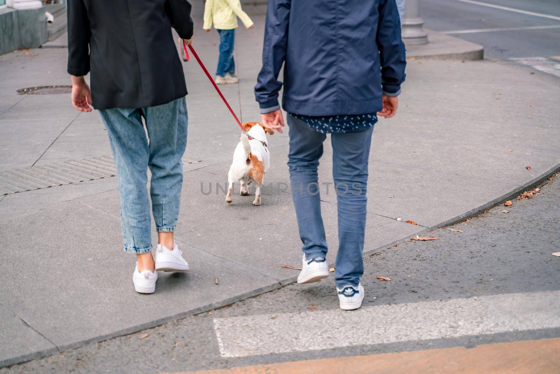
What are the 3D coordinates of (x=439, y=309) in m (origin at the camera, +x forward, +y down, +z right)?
(3.41, 0.66, 0.86)

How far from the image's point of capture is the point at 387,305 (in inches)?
137

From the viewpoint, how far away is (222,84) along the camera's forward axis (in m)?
10.2

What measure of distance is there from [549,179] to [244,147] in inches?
114

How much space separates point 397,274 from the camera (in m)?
3.87

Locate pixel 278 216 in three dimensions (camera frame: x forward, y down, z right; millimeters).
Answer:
(4824, 221, -9)

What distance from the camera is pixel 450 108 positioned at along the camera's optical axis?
27.7 ft

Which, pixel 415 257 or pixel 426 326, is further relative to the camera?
pixel 415 257

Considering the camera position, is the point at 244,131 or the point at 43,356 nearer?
the point at 43,356

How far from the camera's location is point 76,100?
11.4 feet

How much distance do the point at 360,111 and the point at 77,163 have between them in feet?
12.9

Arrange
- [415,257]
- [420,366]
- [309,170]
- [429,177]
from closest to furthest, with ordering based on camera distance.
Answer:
1. [420,366]
2. [309,170]
3. [415,257]
4. [429,177]

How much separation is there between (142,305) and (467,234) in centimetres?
235

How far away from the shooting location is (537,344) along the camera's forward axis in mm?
3049

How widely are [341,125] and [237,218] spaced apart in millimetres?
1835

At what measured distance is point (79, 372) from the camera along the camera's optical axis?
2867 mm

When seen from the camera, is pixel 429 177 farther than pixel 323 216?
Yes

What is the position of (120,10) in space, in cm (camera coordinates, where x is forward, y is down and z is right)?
(318, -89, -80)

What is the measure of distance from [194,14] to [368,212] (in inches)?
765

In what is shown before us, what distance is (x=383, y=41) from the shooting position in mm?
3135

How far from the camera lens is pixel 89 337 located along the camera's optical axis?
3.11 m

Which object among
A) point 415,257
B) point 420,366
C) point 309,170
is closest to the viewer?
point 420,366

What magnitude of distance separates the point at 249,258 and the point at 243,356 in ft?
3.67
